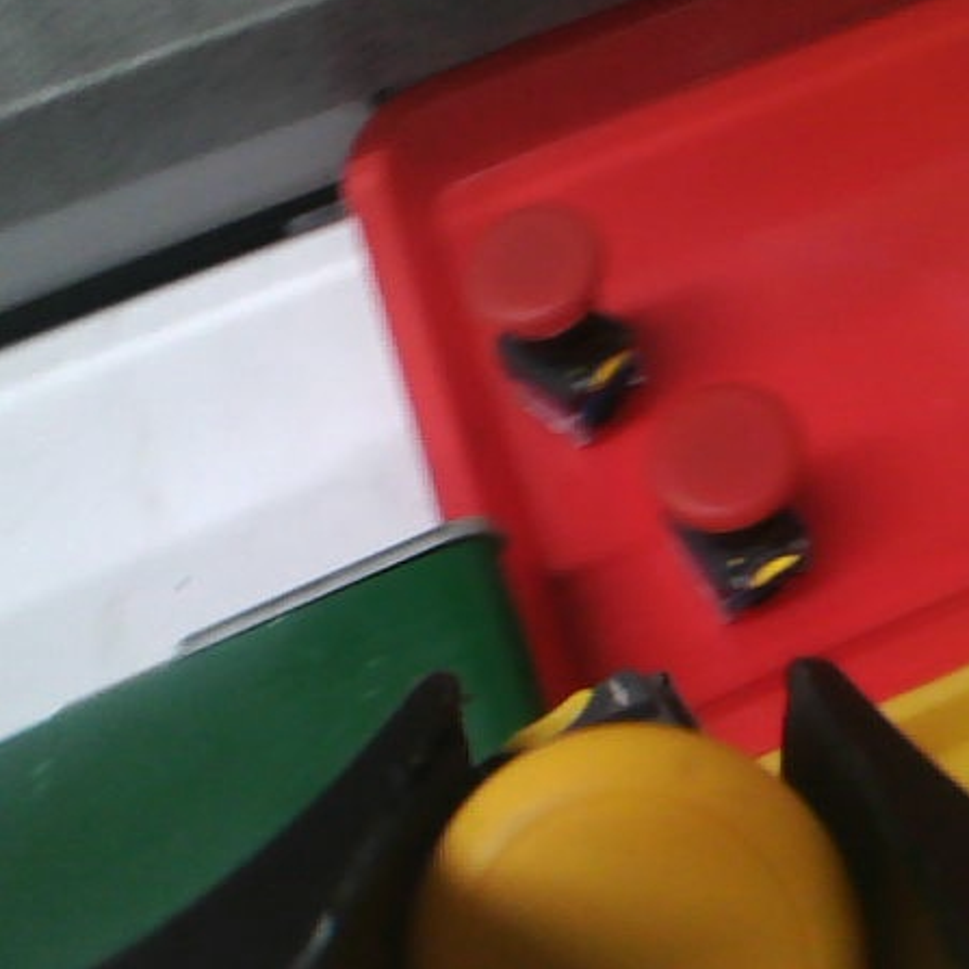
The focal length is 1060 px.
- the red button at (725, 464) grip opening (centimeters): 3.4
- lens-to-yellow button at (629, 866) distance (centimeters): 8.0
